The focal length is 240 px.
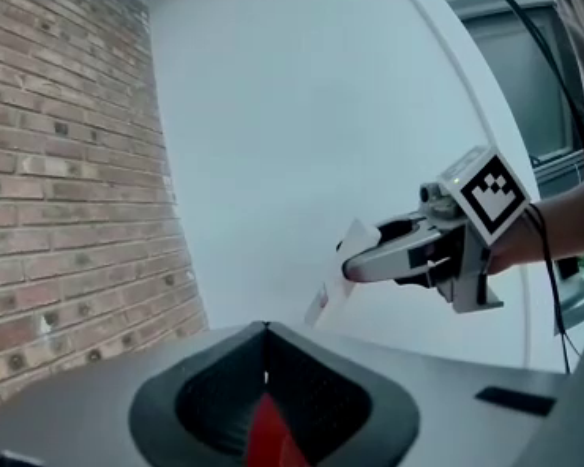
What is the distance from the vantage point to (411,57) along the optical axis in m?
0.592

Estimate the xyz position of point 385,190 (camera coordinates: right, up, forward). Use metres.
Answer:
(0.270, 0.119, 0.663)

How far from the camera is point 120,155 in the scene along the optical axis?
60.9cm

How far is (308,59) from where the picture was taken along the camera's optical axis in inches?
26.18

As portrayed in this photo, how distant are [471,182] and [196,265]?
2.775 feet

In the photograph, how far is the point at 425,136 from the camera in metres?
0.618

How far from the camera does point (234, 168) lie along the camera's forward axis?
2.514 feet

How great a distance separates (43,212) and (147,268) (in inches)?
13.25

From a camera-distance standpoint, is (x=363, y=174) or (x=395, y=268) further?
(x=363, y=174)

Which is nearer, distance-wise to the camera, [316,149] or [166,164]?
[316,149]

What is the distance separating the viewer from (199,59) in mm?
755

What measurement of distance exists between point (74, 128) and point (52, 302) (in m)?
0.465

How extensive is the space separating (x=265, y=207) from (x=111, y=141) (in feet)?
1.778

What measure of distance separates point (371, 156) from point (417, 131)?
0.155 metres

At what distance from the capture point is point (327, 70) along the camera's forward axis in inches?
25.87

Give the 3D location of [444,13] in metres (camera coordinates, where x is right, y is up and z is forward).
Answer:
(0.520, 0.676, 0.523)

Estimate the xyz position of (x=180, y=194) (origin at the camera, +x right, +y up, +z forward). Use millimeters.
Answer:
(-418, 142, 828)

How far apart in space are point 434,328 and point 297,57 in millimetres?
957

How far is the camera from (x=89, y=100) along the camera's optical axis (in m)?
0.498

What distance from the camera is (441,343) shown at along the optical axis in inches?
25.97

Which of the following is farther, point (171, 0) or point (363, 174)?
point (171, 0)

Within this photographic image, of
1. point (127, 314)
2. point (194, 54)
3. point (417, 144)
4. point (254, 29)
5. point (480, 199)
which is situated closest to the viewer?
point (480, 199)

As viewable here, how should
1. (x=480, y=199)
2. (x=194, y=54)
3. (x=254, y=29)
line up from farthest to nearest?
(x=194, y=54), (x=254, y=29), (x=480, y=199)
